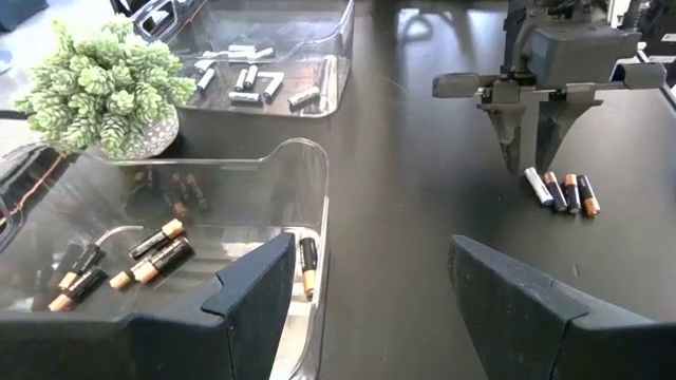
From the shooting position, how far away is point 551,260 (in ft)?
0.951

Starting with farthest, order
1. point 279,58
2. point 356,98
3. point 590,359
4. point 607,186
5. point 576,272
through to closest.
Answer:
point 279,58, point 356,98, point 607,186, point 576,272, point 590,359

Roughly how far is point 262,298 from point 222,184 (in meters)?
0.261

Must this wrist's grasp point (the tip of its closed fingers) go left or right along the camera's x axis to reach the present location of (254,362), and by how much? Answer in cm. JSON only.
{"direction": "left", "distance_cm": 2.9}

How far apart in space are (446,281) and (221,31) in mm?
559

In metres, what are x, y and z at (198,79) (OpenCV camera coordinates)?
(-0.210, -0.168, 0.501)

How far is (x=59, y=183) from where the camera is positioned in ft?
1.155

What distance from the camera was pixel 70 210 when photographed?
34.6 cm

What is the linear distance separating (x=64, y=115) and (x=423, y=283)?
357 mm

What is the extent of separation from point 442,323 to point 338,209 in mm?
139

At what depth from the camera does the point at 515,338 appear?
71mm

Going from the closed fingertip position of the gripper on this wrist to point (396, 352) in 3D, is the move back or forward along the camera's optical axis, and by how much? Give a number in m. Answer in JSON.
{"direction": "forward", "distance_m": 0.144}

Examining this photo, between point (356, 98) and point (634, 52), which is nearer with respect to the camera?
point (634, 52)

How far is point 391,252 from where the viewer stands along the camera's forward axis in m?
0.306

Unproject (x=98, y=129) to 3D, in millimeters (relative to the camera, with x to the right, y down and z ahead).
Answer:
(-234, -62, 327)

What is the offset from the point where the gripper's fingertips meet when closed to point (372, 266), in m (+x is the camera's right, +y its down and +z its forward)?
(0.017, 0.044, 0.188)

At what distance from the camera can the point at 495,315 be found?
0.256 feet

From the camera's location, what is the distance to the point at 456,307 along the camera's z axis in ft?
0.887

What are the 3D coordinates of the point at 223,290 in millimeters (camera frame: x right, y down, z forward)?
(-23, 19, 68)

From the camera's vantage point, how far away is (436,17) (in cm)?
57.5

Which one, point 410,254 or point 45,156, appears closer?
point 410,254

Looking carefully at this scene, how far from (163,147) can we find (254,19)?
337 millimetres

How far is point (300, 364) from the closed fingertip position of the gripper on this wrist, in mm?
178

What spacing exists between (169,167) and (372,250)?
0.635ft

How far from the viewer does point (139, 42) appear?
337 millimetres

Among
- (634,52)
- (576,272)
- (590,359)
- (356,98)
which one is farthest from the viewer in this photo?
(356,98)

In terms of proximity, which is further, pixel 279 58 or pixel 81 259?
pixel 279 58
